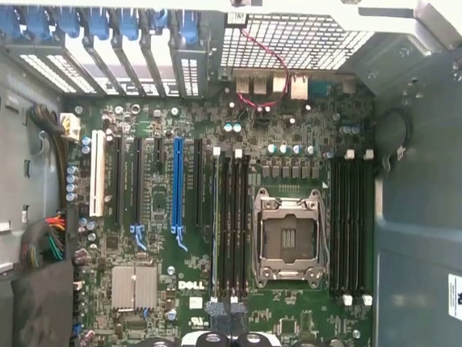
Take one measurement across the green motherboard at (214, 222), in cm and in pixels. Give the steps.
Actual span ≈ 26.1 cm
Endpoints: (80, 226), (332, 220)
Span in the image = sqrt((332 - 80)^2 + (226 - 220)^2) = 252 px
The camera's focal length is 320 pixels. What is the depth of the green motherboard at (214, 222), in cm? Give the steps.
Distance = focal length * actual span / span in the image = 320 * 26.1 / 252 = 33.1 cm
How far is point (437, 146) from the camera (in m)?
0.25
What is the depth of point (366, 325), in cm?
33.3
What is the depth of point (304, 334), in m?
0.33
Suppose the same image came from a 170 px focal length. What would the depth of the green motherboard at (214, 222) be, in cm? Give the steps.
Distance = focal length * actual span / span in the image = 170 * 26.1 / 252 = 17.6 cm
